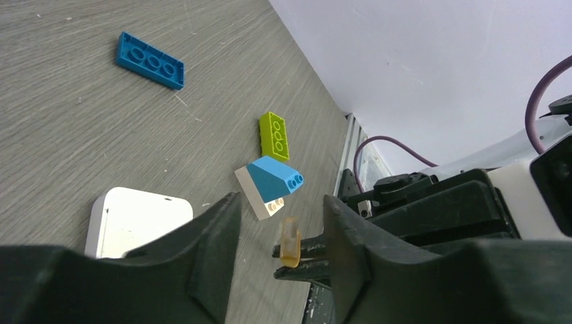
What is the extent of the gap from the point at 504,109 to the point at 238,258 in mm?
644

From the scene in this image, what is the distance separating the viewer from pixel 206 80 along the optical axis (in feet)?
1.150

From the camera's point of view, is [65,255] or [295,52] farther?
[295,52]

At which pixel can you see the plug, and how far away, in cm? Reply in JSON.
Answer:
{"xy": [290, 241], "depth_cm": 15.1}

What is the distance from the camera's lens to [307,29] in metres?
0.620

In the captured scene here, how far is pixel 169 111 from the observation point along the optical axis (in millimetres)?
292

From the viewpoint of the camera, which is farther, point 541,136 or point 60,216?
point 541,136

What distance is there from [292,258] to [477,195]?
4.09 inches

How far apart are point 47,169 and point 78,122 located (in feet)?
0.145

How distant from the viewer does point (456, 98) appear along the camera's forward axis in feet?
2.071

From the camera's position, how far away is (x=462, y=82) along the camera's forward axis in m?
0.609

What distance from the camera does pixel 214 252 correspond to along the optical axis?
0.294ft

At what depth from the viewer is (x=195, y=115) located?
1.041 feet

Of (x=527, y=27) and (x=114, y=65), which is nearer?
(x=114, y=65)

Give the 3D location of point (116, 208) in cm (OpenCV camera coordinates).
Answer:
(-11.6, 3.0, 19.8)

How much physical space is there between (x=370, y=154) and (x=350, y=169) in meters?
0.147

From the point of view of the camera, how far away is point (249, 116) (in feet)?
1.295

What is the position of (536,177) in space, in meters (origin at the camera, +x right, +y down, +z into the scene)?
(0.135, 0.007, 0.156)
